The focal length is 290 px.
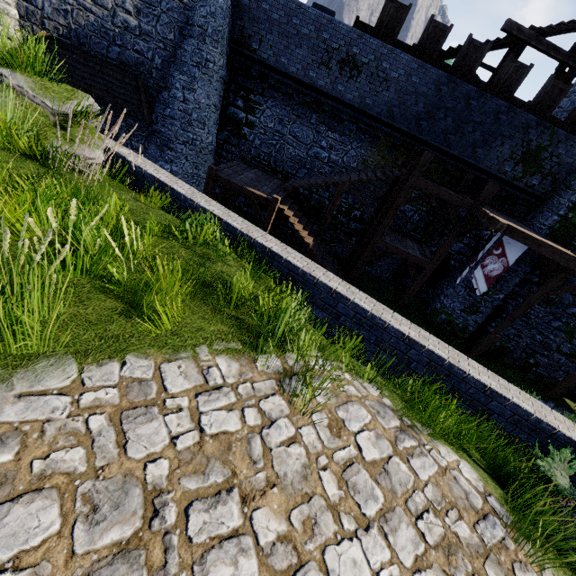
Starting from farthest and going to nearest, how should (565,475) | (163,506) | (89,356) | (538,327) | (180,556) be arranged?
(538,327) → (565,475) → (89,356) → (163,506) → (180,556)

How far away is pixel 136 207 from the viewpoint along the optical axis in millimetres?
4953

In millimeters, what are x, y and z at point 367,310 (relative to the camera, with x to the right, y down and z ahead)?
(1440, 415, 5207)

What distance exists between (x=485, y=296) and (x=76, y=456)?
53.5 feet

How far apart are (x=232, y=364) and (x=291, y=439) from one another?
3.08ft

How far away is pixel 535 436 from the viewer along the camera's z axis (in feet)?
15.5

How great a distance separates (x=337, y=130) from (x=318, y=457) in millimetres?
16119

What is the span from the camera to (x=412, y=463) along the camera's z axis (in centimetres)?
296

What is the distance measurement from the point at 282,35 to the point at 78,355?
16430mm

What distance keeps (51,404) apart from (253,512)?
1697 mm

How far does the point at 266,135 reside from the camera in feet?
52.5

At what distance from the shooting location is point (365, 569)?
2096 mm

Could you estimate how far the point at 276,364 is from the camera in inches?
130

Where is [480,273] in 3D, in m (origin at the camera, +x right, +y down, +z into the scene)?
(8.19, -0.63, 12.27)

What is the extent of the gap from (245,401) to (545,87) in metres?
18.8

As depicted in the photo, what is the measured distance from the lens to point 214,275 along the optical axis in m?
4.23

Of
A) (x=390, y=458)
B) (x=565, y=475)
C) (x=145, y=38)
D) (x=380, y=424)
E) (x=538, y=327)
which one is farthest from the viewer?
(x=538, y=327)

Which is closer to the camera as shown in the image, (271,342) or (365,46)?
(271,342)

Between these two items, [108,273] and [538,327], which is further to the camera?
[538,327]

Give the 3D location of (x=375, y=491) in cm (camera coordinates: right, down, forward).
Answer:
(79, 182, 258)

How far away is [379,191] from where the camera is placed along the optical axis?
16203 mm

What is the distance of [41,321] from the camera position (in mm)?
2631
